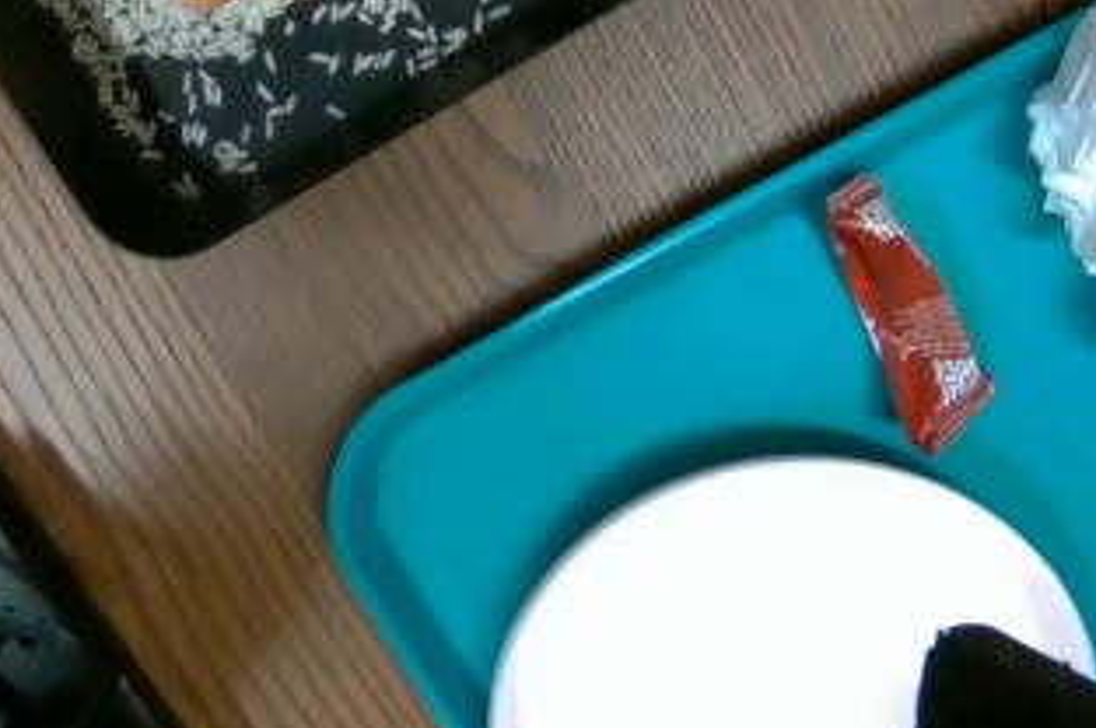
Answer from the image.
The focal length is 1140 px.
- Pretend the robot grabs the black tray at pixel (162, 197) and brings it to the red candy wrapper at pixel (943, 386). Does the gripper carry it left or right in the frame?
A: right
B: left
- A
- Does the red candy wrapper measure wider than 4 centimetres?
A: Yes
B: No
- B
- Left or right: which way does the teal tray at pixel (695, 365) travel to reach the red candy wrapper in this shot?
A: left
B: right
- B
